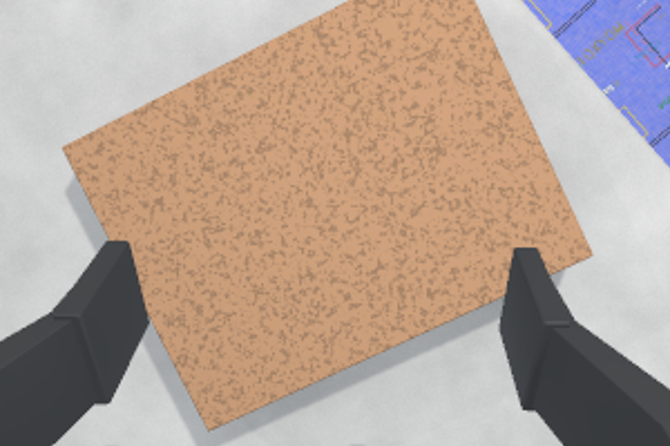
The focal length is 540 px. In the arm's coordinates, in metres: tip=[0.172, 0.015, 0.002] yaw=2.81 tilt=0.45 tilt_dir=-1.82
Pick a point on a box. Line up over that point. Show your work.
Box: pixel (329, 192)
Going straight down, the gripper lands at: (346, 238)
Offset right in the image ≈ -0.007 m
Offset up in the image ≈ 0.018 m
Image right, in the arm's axes = (cos(yaw), sin(yaw)) = (cos(2.81), sin(2.81)) = (-0.946, 0.326)
Image up, in the arm's axes = (-sin(yaw), cos(yaw)) = (-0.326, -0.946)
Move = offset right × image right + offset up × image up = -0.007 × (-0.946, 0.326) + 0.018 × (-0.326, -0.946) = (0.001, -0.019) m
Goal = tip + move = (0.172, 0.015) + (0.001, -0.019) = (0.173, -0.004) m
Distance to move = √(0.001² + (-0.019)²) = 0.019 m
Lined up already (within 0.02 m)? 0.019 < 0.02, so yes
